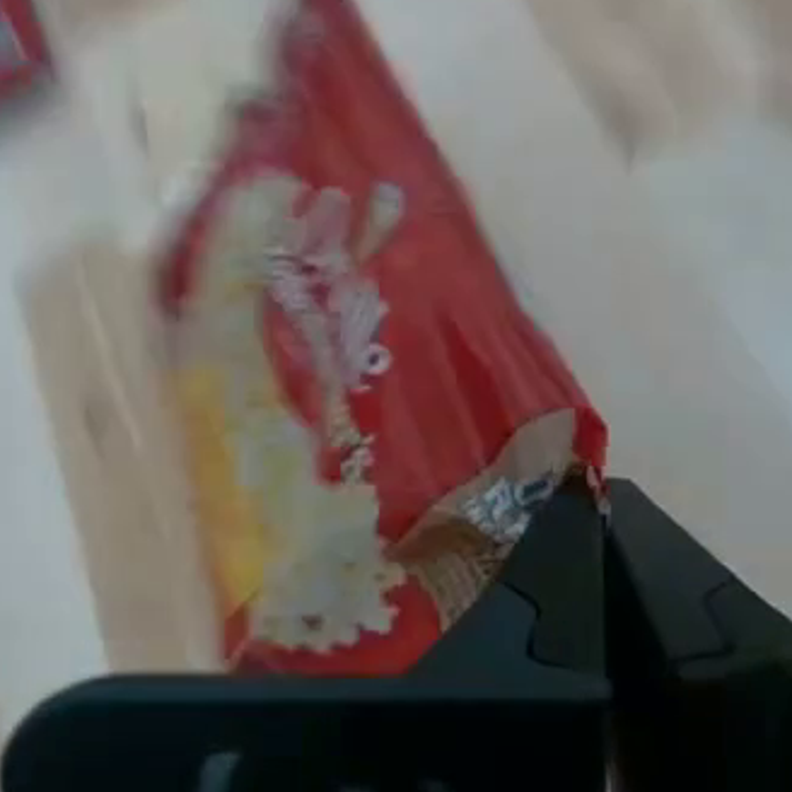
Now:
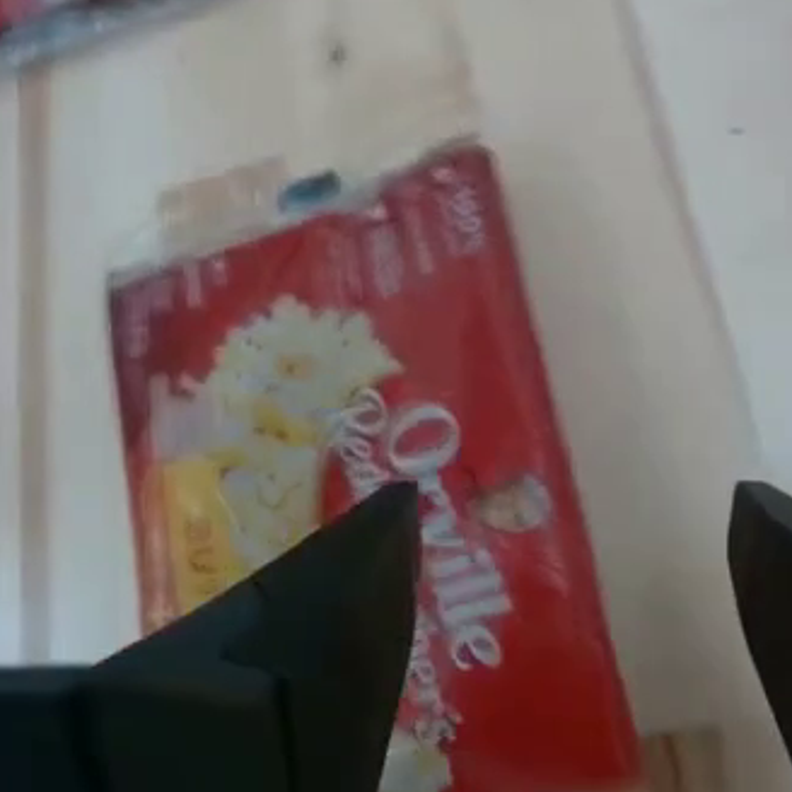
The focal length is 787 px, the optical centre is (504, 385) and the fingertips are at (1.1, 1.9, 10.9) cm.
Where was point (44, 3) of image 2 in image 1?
out of view
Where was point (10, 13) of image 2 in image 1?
out of view
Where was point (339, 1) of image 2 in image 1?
[134, 87]
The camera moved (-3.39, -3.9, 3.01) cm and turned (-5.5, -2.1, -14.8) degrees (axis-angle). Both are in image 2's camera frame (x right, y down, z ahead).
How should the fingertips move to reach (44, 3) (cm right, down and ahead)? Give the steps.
In image 1: out of view, so can't triangulate
Depth by eye ~ 22.8 cm
Right of the camera ~ -13.5 cm
Down from the camera ~ -11.2 cm
From the fingertips = (right, down, depth) - fingertips = (-13.5, -11.2, 22.8) - (1.1, 1.9, 10.9) = (-14.6, -13.1, 11.9) cm
Is that point where the fingertips would close? no
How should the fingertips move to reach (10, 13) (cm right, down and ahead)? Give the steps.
In image 1: out of view, so can't triangulate
Depth by eye ~ 23.0 cm
Right of the camera ~ -14.6 cm
Down from the camera ~ -11.0 cm
From the fingertips = (right, down, depth) - fingertips = (-14.6, -11.0, 23.0) - (1.1, 1.9, 10.9) = (-15.7, -12.9, 12.1) cm
Is that point where the fingertips would close? no
